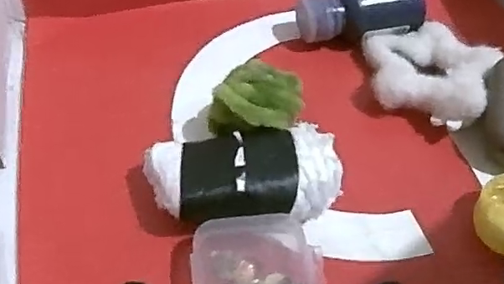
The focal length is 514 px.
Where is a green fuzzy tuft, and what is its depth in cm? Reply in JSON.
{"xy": [255, 99], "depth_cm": 17.3}
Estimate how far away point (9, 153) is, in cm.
18.0
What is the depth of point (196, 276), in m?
0.141
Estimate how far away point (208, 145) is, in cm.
16.3
